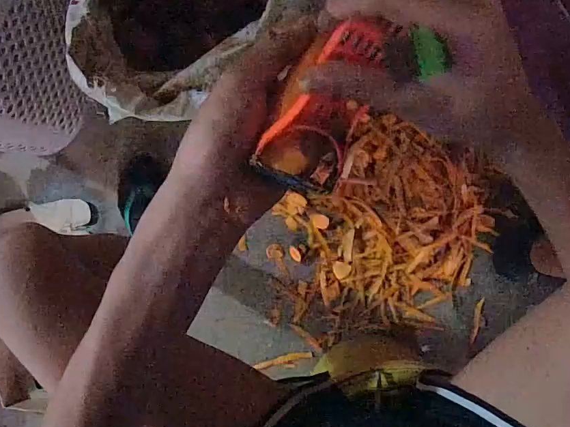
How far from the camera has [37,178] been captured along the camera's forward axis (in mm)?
865

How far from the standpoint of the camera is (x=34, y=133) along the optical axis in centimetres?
70.3

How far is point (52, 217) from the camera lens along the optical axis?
0.852 m

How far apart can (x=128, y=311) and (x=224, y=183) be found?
0.097 meters

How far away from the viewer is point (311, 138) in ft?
0.782

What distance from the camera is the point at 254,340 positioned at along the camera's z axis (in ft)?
2.586

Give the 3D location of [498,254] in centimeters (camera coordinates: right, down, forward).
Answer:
(40.6, 6.6, 72.9)

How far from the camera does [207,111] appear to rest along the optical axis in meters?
0.228

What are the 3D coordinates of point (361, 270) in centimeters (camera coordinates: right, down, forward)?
(14.0, 10.3, 75.6)

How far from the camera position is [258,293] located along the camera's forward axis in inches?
31.10

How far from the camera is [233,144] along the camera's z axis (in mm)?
230

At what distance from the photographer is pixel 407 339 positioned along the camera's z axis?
74.6 cm

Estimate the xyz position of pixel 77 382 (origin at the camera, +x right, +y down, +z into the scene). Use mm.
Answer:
(-140, 105, 239)
